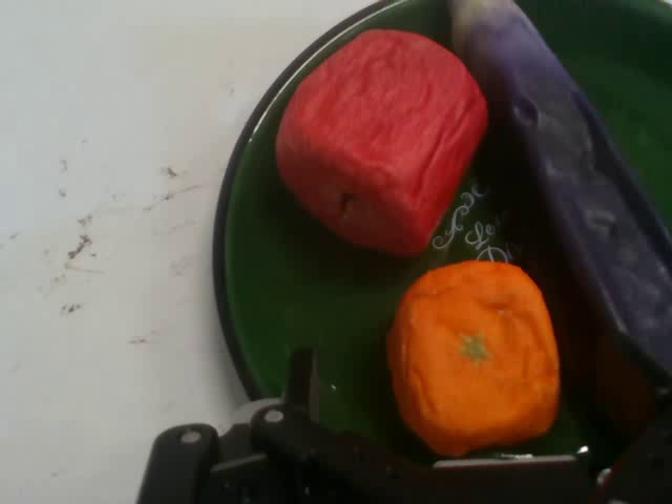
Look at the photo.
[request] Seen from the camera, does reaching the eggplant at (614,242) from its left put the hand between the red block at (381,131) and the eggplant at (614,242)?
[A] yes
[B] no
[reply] A
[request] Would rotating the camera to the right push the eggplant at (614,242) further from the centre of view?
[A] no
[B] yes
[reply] A
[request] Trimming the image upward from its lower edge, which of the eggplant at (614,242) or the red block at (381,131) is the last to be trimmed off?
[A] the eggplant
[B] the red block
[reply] B
